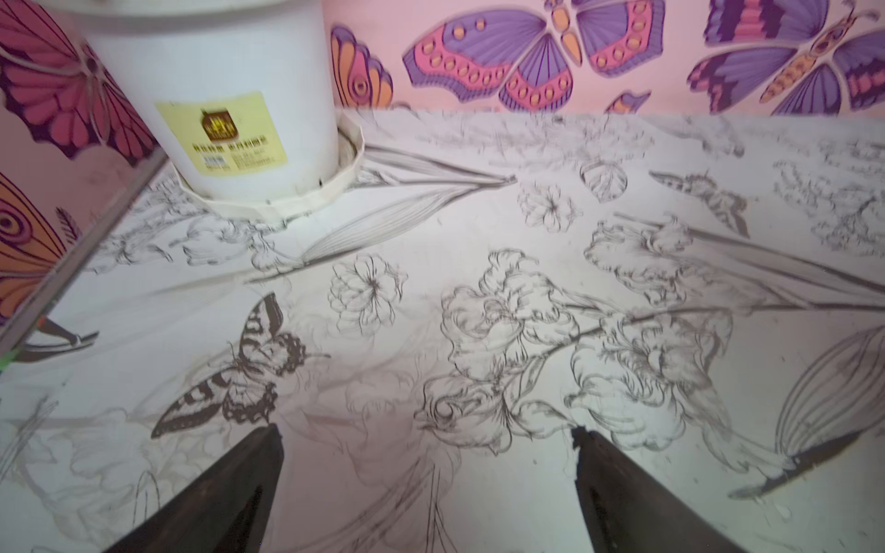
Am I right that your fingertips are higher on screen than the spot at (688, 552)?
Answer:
Yes.
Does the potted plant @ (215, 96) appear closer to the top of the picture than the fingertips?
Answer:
Yes.
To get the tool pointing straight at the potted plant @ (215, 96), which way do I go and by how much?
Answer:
12.4cm to the left, 9.2cm up.
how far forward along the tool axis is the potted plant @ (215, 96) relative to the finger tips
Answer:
14.2cm.
